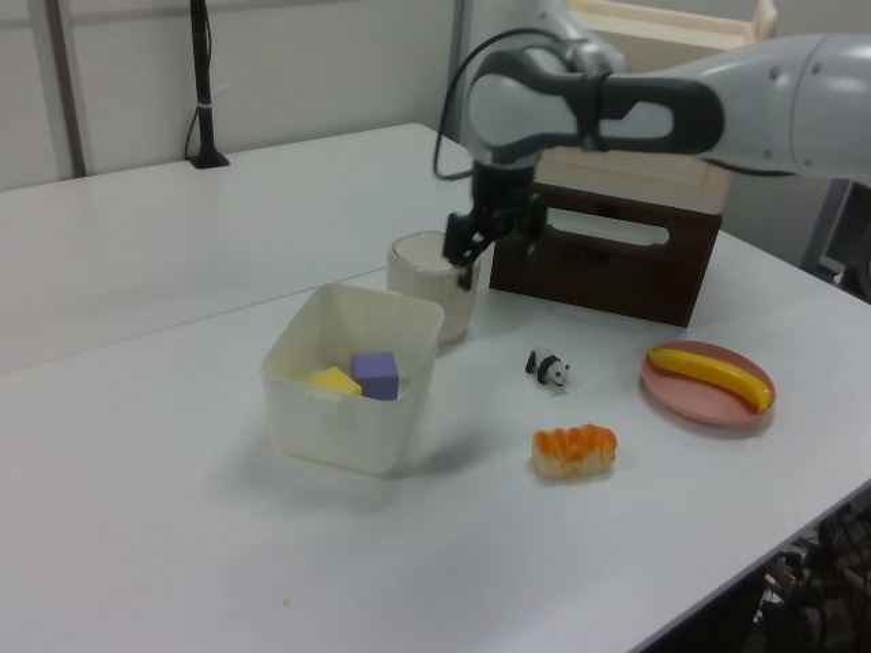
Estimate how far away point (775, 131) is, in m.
0.646
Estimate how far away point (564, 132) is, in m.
0.742
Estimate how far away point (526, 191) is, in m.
0.961
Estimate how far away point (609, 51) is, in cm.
82.3
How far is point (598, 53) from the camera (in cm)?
81.3
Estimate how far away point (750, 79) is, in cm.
64.8
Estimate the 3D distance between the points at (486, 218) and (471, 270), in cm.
6.8
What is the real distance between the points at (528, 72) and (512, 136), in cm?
5.9
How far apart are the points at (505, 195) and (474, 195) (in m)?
0.043
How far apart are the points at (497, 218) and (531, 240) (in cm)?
7.6
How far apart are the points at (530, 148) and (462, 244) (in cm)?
21.6
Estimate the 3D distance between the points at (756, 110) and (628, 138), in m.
0.104
